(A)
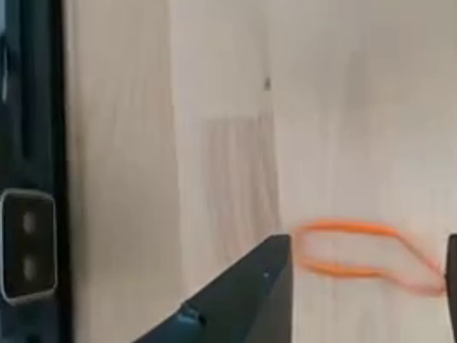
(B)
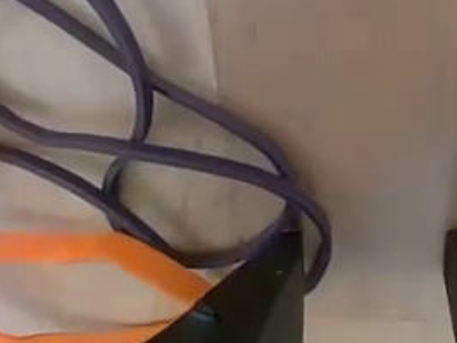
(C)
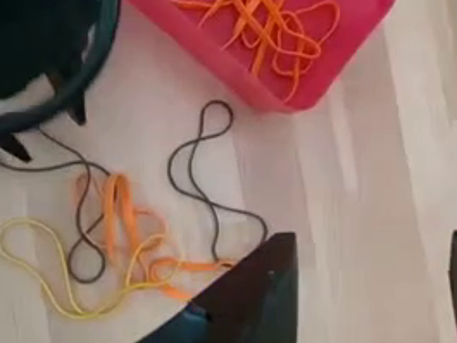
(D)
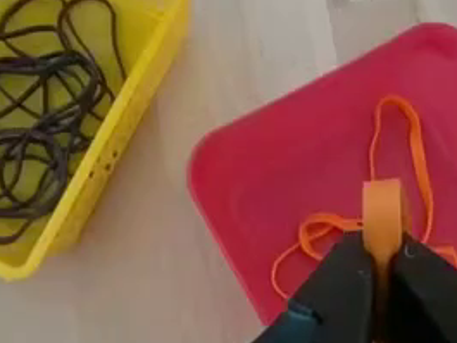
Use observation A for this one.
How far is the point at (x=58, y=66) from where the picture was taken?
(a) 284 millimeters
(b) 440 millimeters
a
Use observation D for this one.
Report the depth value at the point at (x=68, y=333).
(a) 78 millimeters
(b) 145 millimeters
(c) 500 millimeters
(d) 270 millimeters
d
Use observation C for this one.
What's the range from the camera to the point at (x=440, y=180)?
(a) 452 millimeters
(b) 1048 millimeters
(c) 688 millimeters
a
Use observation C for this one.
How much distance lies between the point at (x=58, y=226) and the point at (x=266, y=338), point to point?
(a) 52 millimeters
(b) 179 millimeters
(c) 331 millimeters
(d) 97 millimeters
c
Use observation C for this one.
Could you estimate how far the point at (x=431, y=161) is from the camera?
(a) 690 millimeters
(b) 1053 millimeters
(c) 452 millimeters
c
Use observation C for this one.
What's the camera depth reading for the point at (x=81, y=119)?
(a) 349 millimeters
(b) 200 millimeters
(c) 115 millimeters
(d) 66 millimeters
a
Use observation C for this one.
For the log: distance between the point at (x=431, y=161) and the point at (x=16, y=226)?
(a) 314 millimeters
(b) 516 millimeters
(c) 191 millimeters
a
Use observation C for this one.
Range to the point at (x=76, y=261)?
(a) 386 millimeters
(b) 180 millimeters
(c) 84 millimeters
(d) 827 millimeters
a
